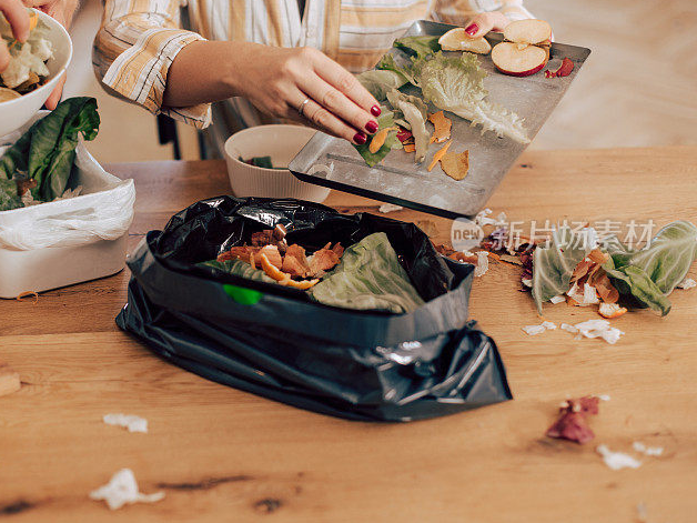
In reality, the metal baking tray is twenty centimetres wide.
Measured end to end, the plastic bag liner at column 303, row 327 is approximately thirty-four centimetres.
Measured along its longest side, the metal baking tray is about thirty-three centimetres.
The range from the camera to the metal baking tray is one hundred eighteen centimetres.
